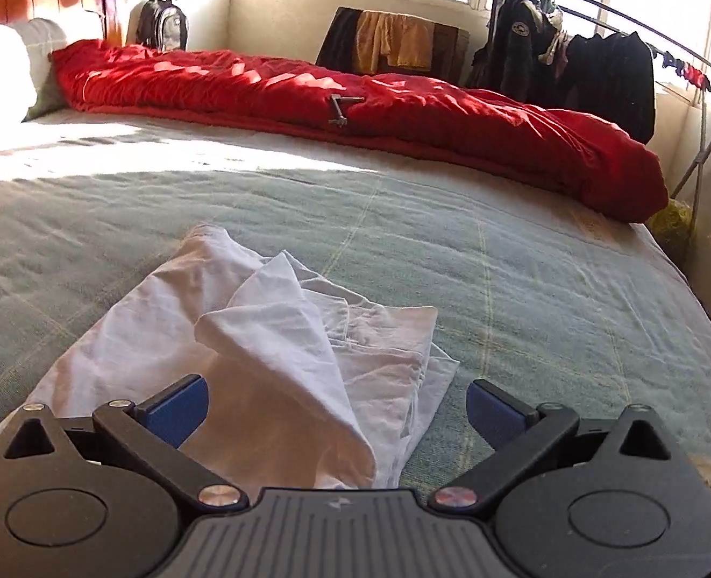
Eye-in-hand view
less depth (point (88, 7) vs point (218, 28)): Point (88, 7)
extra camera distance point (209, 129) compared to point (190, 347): 54.1 centimetres
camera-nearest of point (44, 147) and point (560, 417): Point (560, 417)
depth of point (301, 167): 63.2 centimetres
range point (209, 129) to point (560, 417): 88.2 centimetres
